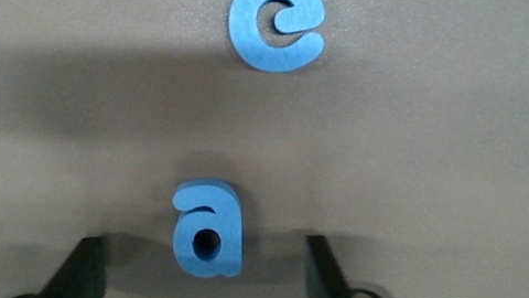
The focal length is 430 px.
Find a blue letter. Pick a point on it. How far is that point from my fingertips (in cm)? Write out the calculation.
Where the fingertips would meet: at (204, 249), depth ~ 16.4 cm
Blue letter: at (209, 225), depth ~ 14.3 cm
Ahead = object depth - fingertip depth = 14.3 - 16.4 = -2.1 cm
Right of the fingertips ~ 0.3 cm
Down from the fingertips ~ -1.6 cm
Distance = sqrt(ahead**2 + right**2 + down**2) = sqrt((-2.1)**2 + 0.3**2 + (-1.6)**2) = 2.7 cm
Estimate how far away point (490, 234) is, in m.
0.15
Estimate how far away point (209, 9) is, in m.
0.14
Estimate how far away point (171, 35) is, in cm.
14.3
